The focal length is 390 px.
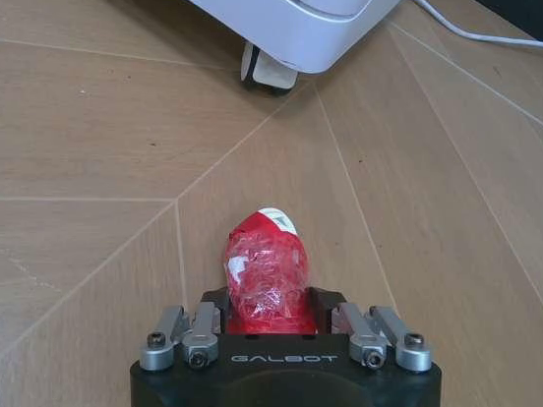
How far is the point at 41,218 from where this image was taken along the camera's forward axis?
0.665ft

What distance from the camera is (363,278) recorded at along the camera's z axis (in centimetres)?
25.6

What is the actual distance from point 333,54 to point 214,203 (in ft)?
0.417

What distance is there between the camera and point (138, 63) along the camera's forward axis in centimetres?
29.1

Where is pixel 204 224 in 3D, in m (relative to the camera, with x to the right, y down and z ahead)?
(-0.042, 0.013, 0.236)

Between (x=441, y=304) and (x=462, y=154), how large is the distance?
0.563ft

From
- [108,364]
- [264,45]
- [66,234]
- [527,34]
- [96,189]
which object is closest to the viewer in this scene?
[108,364]

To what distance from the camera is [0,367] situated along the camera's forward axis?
16.1 centimetres

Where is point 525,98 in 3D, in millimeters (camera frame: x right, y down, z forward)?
(311, -128, 486)

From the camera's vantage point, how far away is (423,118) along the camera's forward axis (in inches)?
15.24

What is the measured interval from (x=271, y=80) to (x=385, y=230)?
14.2cm

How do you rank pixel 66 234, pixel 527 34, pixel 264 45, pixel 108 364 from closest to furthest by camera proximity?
pixel 108 364
pixel 66 234
pixel 264 45
pixel 527 34

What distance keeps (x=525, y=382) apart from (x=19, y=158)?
1.146 ft

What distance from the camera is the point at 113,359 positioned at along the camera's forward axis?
178 millimetres

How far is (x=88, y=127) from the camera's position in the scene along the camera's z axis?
0.245 meters

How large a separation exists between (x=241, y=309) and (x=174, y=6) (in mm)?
289

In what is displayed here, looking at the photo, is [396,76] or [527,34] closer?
[396,76]

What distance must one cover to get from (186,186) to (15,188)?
0.317 feet

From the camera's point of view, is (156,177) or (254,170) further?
(254,170)

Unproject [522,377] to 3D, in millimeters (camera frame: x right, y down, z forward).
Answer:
(167, 116, 259)

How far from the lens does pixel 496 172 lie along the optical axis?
37.8 cm

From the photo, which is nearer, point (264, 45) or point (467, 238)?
point (264, 45)

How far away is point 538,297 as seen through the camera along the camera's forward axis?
1.001 ft
